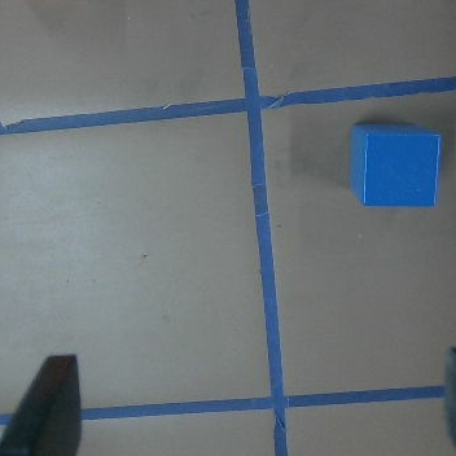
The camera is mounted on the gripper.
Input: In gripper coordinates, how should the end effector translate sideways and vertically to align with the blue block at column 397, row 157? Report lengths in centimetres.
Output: Shift 10.7 cm right and 2.5 cm up.
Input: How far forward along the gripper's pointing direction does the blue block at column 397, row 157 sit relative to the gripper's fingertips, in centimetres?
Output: Something like 23.8 cm.
